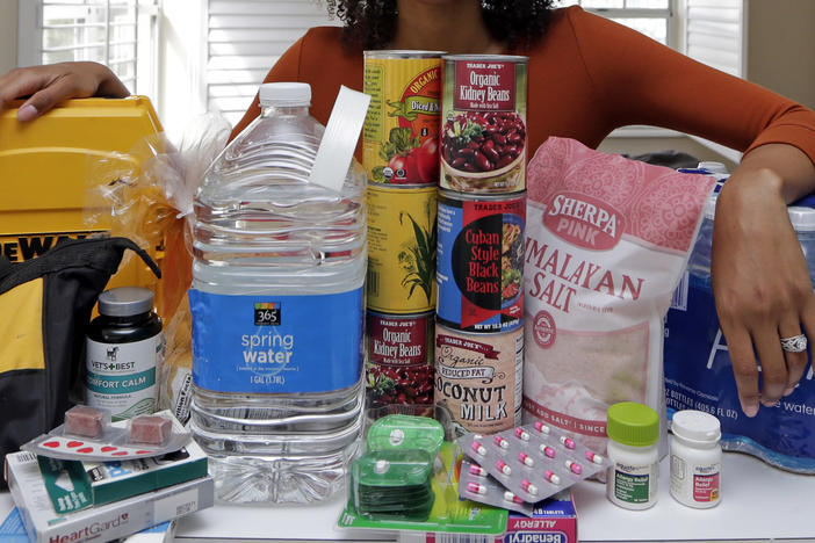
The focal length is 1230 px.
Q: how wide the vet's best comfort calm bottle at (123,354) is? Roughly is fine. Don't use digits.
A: Six centimetres.
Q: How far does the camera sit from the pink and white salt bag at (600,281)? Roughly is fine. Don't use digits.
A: Ninety-two centimetres.
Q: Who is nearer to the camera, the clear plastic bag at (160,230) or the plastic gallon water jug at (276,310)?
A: The plastic gallon water jug.
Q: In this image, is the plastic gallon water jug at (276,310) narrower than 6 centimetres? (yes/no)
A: No.
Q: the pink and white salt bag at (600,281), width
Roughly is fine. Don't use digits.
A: Eleven centimetres.
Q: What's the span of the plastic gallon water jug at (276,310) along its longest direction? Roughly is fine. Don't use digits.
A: Thirty-one centimetres.
